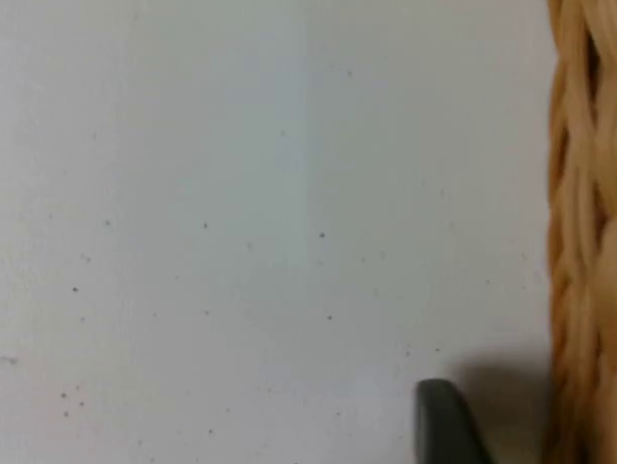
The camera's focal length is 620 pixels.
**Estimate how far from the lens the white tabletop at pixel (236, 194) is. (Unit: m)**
0.118 m.

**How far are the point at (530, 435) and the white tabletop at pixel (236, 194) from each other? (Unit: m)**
That's roughly 0.077 m.

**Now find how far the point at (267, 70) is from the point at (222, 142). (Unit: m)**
About 0.016 m, straight-line.

